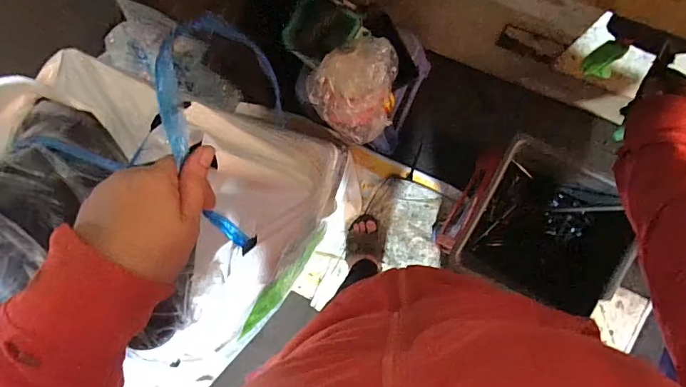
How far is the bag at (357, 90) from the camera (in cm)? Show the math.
Edges: (360, 37), (360, 144)
True size: about 18.4 cm
Apparent size = 144 - 37 = 107 px
Focal length: about 430 px
Depth = focal length * true size / apparent size = 430 * 18.4 / 107 = 73.9 cm
